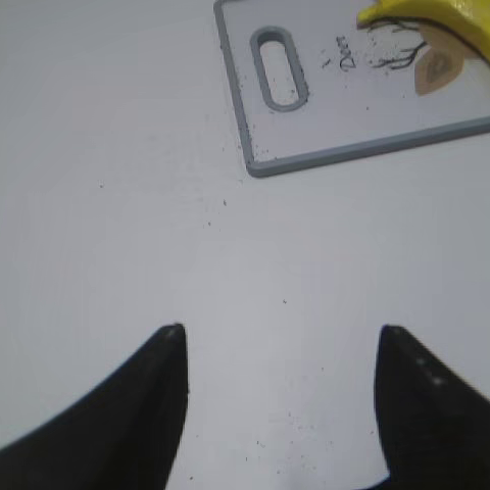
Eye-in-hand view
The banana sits four hundred twenty millimetres from the gripper's fingertips.
